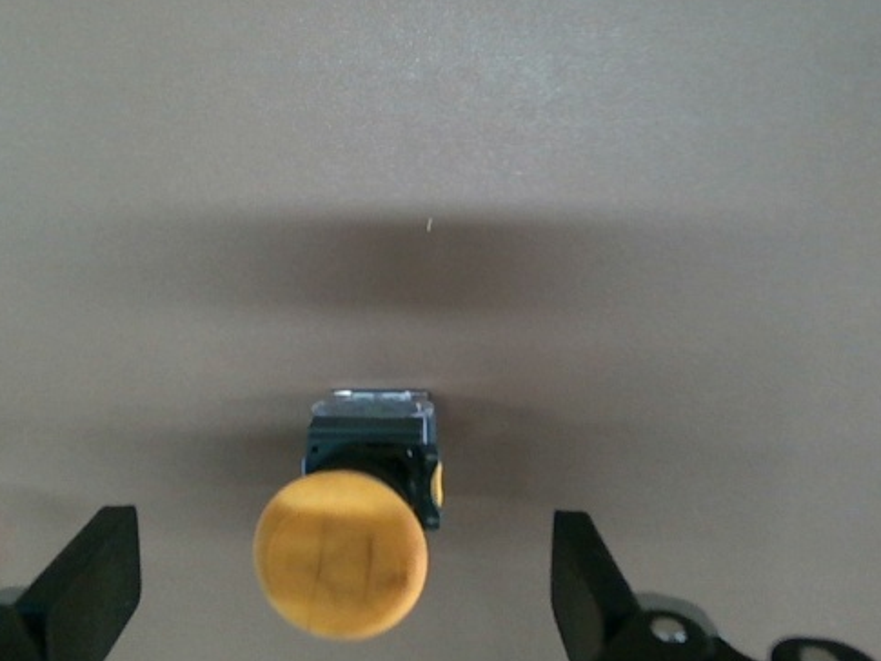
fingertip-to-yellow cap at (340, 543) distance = 1.4 cm
